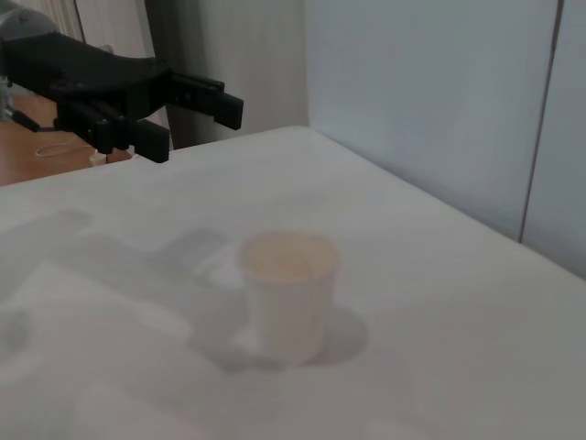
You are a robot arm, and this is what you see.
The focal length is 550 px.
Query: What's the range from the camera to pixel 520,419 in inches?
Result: 14.4 in.
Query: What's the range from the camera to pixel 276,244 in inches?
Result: 16.8 in.
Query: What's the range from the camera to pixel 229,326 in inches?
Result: 18.0 in.
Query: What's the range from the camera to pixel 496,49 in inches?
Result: 21.1 in.
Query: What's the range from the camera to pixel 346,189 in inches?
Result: 27.1 in.
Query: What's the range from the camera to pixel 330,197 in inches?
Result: 26.3 in.
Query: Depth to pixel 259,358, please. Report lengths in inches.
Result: 16.7 in.
